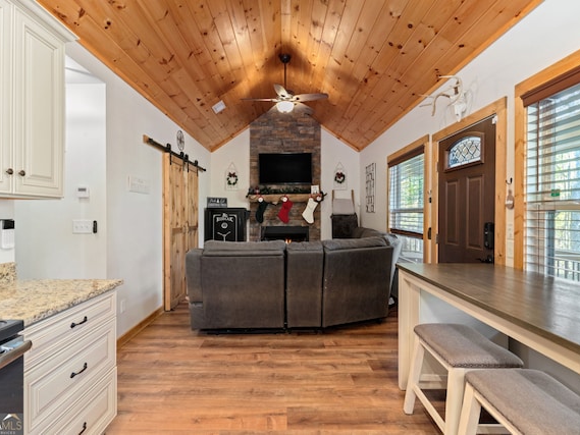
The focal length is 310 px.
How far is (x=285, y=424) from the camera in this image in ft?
5.86

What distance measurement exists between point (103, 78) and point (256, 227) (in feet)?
13.5

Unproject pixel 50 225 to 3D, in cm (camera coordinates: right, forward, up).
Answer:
(-201, 253, -7)

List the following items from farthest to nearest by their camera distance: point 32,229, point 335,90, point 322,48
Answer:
point 335,90 > point 322,48 > point 32,229

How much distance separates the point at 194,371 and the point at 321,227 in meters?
4.35

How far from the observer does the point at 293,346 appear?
279 centimetres

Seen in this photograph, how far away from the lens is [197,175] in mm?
5256

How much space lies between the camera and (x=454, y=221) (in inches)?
112

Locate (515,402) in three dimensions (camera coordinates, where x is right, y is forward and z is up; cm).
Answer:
(81, 112, -67)

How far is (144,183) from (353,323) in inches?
105

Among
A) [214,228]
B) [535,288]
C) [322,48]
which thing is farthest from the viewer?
[214,228]

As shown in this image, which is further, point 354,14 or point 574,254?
point 354,14

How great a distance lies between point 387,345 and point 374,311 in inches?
18.9

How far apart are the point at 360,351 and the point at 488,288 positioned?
151 centimetres

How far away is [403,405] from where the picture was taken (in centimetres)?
196

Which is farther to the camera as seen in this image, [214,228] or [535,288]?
[214,228]

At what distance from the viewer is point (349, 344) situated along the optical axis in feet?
9.28

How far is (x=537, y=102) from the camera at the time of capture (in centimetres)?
190

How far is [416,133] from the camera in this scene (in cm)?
359

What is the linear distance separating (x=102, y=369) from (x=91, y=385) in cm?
10

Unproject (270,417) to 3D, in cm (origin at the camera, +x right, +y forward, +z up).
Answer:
(-12, 185, -121)

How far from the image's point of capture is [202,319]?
297cm

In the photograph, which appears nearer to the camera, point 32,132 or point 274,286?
point 32,132
